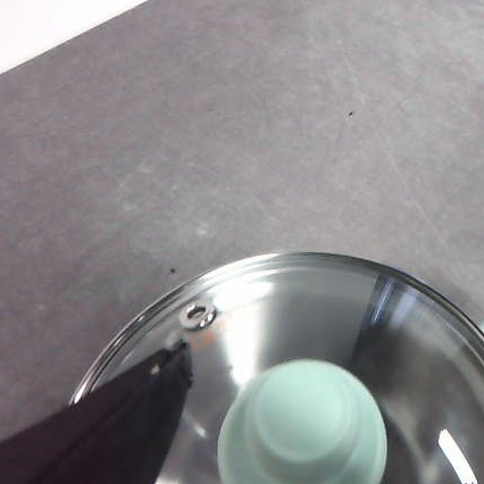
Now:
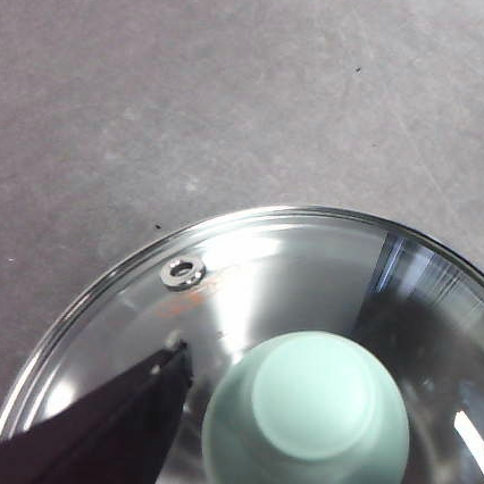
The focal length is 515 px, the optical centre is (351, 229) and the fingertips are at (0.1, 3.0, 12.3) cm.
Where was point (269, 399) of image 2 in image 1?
[267, 413]
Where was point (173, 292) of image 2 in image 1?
[190, 332]
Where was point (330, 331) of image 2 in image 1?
[323, 357]
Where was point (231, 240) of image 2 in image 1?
[237, 284]
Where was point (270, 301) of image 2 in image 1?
[273, 336]
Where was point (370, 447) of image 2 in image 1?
[352, 450]
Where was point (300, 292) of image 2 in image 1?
[299, 327]
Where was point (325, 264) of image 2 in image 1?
[321, 301]
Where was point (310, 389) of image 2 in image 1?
[301, 404]
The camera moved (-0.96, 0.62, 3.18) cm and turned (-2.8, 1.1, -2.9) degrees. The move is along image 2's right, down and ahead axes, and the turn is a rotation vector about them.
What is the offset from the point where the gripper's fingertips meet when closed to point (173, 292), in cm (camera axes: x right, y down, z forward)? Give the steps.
Match in image 1: (190, 332)
Lens distortion: small
With the camera's turn undone = (190, 332) rotated by (2.8, -1.1, 2.9) degrees = (176, 298)
Shift in y = 298 − 292 = 6 px, too small to triangulate
Depth ≈ 15.7 cm
Right of the camera = (x − centre x) × depth / focal length = (173 − 351) × 15.7 / 515 = -5.4 cm
Down from the camera = (y − centre y) × depth / focal length = (292 − 229) × 15.7 / 515 = 1.9 cm
From the fingertips = (right, down, depth) − fingertips = (-5.4, 1.9, 15.7) − (0.1, 3.0, 12.3) = (-5.5, -1.1, 3.4) cm
Between the fingers? no
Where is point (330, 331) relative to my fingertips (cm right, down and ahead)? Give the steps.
Match in image 1: (323, 357)
Lens distortion: small
With the camera's turn undone = (323, 357) rotated by (2.8, -1.1, 2.9) degrees = (308, 329)
Shift in x = 308 − 330 = -22 px
Pixels from centre = 308 − 351 = -43 px
Depth = (focal length × move right − pixels from centre × move ahead) / shift = (515 × (-0.96) − (-43) × 3.18) / (-22) = (-494.4 − (-136.74)) / (-22) = -357.66 / (-22) = 16.3 cm
Right of the camera = (x − centre x) × depth / focal length = (330 − 351) × 16.3 / 515 = -0.7 cm
Down from the camera = (y − centre y) × depth / focal length = (331 − 229) × 16.3 / 515 = 3.2 cm
From the fingertips = (right, down, depth) − fingertips = (-0.7, 3.2, 16.3) − (0.1, 3.0, 12.3) = (-0.8, 0.2, 4.0) cm
Between the fingers? no
